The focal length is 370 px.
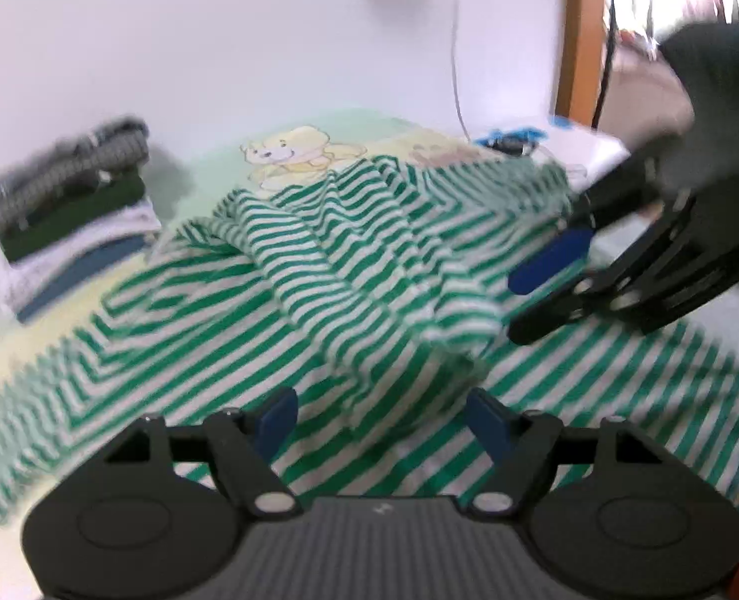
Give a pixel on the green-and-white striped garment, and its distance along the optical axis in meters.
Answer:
(285, 292), 0.264 meters

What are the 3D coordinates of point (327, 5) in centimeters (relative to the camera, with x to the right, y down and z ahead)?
(-9.3, -59.1, 57.0)

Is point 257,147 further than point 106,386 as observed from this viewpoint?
Yes

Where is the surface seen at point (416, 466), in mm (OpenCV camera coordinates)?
(24, 89, 184)

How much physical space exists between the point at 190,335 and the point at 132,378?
0.206ft

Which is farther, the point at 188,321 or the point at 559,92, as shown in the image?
the point at 559,92

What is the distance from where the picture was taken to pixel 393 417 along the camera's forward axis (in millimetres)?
200

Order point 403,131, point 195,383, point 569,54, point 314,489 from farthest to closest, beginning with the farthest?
point 569,54 → point 403,131 → point 195,383 → point 314,489

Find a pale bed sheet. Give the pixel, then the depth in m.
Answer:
(325, 127), 0.627 m

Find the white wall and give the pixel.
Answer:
[225,48]

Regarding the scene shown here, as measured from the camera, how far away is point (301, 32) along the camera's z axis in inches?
22.75

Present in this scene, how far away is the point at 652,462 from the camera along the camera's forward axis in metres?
0.062

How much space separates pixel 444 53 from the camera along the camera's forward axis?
80.7 centimetres

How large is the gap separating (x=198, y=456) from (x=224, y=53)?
2.221 ft

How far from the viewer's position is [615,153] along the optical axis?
72.7cm

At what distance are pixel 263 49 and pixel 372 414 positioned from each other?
67.0 cm

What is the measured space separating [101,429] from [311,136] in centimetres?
54.7

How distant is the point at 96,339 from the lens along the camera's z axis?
28.1 cm

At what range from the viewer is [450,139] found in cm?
50.6

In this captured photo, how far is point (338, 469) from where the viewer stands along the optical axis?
7.39 inches
